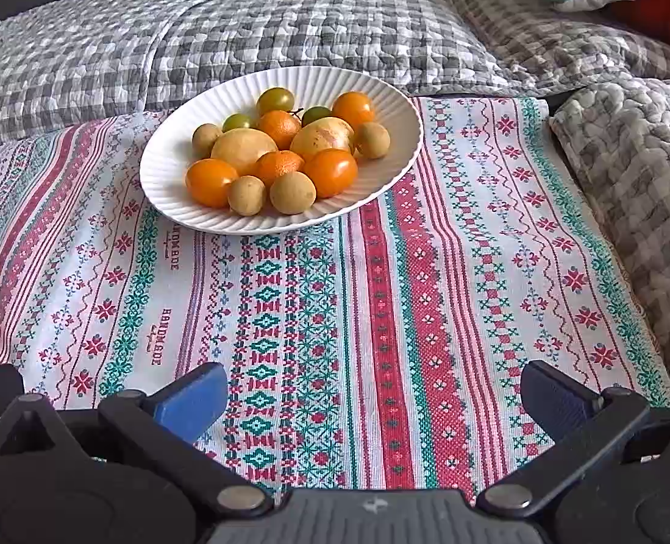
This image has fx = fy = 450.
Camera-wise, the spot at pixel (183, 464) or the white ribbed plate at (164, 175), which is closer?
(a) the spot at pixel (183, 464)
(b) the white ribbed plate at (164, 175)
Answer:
(a) the spot at pixel (183, 464)
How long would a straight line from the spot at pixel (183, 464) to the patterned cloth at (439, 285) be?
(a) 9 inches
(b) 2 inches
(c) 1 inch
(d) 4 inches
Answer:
(a) 9 inches
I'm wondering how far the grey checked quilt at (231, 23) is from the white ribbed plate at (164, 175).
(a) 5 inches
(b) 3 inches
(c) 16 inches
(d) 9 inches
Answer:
(d) 9 inches
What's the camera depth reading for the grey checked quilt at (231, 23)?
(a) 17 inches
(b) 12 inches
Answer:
(a) 17 inches
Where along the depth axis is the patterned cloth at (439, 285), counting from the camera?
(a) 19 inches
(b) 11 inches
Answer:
(b) 11 inches
